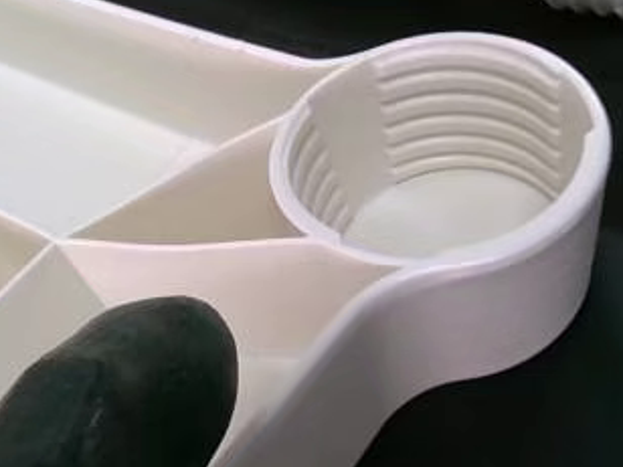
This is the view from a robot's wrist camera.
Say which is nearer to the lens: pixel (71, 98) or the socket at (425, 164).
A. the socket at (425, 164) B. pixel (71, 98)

A

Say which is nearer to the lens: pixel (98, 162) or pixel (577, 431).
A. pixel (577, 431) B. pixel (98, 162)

A

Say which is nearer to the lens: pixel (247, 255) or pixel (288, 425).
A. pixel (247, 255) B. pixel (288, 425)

B

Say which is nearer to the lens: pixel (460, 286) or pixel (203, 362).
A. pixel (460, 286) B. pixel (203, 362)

B

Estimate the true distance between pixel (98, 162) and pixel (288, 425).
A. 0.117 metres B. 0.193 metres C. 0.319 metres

A

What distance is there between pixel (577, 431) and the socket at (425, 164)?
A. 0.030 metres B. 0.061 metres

B

